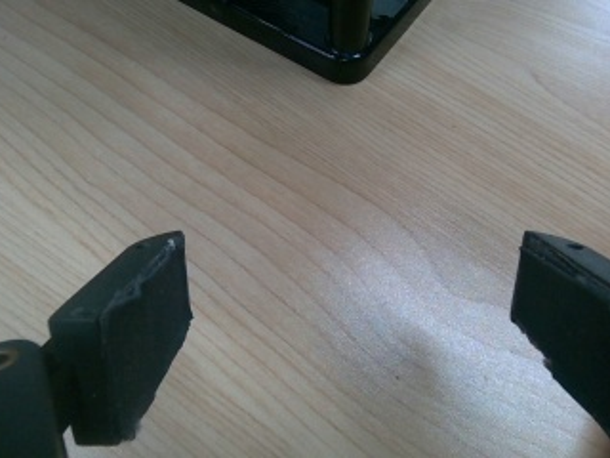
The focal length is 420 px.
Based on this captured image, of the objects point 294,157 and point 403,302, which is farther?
point 294,157

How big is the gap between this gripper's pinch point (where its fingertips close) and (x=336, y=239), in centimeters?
4.4

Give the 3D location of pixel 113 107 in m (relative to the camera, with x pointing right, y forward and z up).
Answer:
(-0.085, 0.184, 0.054)

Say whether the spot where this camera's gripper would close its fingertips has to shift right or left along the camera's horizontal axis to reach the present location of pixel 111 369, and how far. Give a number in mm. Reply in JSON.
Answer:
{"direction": "left", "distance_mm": 41}

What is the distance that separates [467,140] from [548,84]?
0.05 metres

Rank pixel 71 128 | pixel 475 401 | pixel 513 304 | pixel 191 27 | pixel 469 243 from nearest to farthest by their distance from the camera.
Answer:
pixel 513 304 < pixel 475 401 < pixel 469 243 < pixel 71 128 < pixel 191 27

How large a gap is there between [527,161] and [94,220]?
0.571ft

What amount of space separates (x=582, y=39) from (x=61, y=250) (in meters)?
0.24

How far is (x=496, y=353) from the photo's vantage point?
137 millimetres

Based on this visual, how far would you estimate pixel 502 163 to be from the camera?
6.52 inches

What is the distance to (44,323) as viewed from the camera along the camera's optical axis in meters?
0.15

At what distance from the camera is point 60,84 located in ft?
0.63

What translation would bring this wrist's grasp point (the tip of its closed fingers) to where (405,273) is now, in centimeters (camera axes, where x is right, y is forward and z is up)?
(2.5, 3.7, -1.0)

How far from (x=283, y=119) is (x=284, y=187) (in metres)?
0.03

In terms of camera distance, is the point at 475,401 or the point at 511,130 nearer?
the point at 475,401

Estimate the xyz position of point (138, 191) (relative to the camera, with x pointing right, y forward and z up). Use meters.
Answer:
(-0.067, 0.167, 0.015)

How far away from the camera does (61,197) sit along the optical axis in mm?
168

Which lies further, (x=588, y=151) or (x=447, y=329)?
(x=588, y=151)

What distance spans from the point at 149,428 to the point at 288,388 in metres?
0.05

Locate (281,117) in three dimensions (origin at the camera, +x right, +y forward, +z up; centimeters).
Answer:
(-1.0, 17.9, 4.8)

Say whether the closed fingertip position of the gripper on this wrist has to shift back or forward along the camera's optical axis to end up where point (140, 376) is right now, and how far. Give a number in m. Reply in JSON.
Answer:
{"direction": "back", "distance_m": 0.040}

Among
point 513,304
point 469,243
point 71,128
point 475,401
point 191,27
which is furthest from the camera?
point 191,27

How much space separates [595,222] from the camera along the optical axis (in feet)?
0.51

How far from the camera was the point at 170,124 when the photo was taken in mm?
180

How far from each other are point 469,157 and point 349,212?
0.182 feet

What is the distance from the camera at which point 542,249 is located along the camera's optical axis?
85 millimetres

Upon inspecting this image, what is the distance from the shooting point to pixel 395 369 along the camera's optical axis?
13.7 cm
